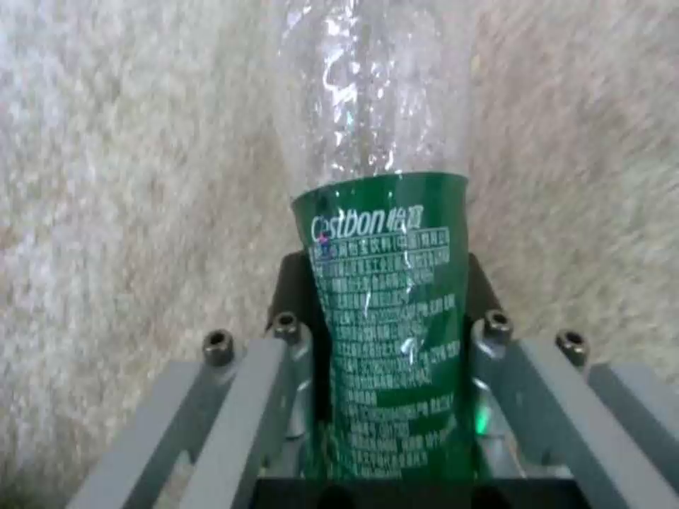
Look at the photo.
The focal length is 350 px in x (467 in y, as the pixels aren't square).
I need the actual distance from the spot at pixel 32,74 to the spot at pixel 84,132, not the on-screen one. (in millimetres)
about 29 mm
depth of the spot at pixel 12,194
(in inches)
about 5.8 in
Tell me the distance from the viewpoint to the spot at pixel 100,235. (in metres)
about 0.143 m
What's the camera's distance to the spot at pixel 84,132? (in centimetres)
about 14.1 cm
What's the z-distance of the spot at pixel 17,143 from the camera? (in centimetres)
about 14.5 cm
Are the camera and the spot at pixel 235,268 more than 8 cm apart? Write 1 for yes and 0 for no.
1
